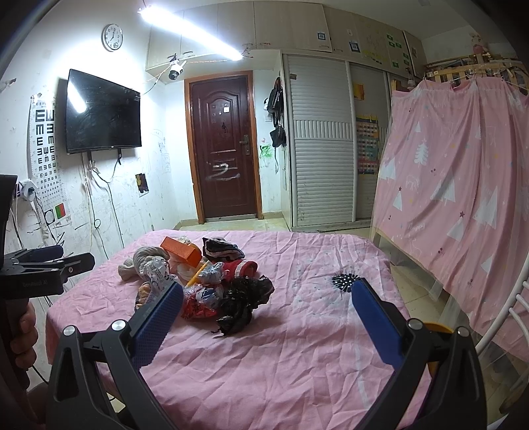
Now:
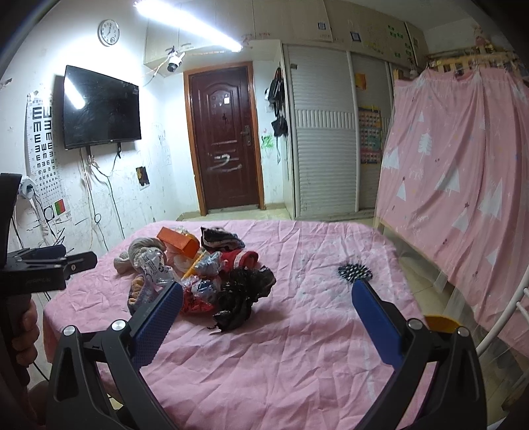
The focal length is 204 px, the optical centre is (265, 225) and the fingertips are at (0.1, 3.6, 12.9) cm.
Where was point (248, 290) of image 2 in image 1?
[249, 297]
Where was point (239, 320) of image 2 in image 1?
[240, 324]
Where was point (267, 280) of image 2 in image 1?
[266, 288]
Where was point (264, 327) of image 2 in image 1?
[263, 331]
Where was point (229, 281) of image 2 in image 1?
[231, 289]
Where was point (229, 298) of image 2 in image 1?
[231, 305]
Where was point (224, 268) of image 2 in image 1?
[226, 277]
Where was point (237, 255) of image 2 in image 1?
[238, 265]
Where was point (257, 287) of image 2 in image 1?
[257, 294]
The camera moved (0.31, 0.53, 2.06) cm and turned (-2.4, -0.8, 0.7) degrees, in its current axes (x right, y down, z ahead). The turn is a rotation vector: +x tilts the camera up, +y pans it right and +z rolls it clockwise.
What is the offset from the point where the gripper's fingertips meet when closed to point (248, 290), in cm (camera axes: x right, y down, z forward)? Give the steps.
In image 1: (249, 297)
Lens distortion: small
Corrected for the turn = (249, 297) rotated by (2.4, 0.8, -0.7) degrees = (253, 288)
Shift in x = 253 - 248 = 5 px, too small to triangulate
Estimated depth ≈ 20.3 cm
Right of the camera ≈ -1.8 cm
Down from the camera ≈ 6.7 cm
From the fingertips = (right, down, depth) - fingertips = (-1.8, 6.7, 20.3) - (0.1, 3.6, 12.9) = (-1.9, 3.1, 7.4) cm
Is that point where the fingertips would close? no
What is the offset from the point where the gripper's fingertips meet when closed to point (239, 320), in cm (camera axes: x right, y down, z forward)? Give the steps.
In image 1: (240, 324)
Lens distortion: small
Corrected for the turn = (240, 324) rotated by (2.4, 0.8, -0.7) degrees = (244, 314)
Shift in y = 314 - 320 = -6 px, too small to triangulate
Estimated depth ≈ 18.7 cm
Right of the camera ≈ -2.7 cm
Down from the camera ≈ 9.4 cm
From the fingertips = (right, down, depth) - fingertips = (-2.7, 9.4, 18.7) - (0.1, 3.6, 12.9) = (-2.8, 5.8, 5.8) cm
Is that point where the fingertips would close? no
